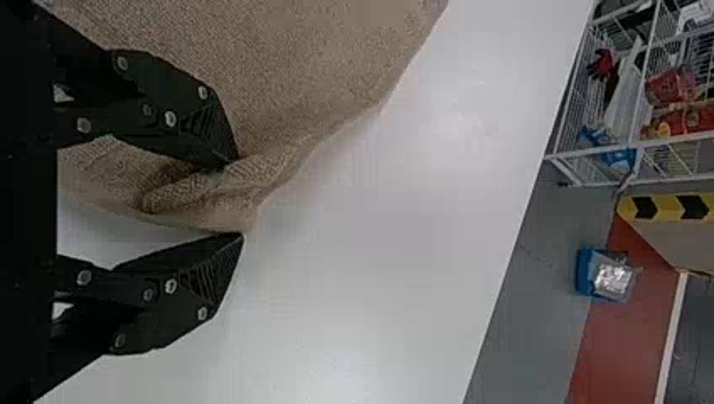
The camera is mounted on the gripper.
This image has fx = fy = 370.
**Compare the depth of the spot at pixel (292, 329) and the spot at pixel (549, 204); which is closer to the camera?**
spot at pixel (292, 329)

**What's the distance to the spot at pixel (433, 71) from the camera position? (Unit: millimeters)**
283

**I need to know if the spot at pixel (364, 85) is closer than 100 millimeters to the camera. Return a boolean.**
False

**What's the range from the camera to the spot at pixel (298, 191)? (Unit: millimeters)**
230

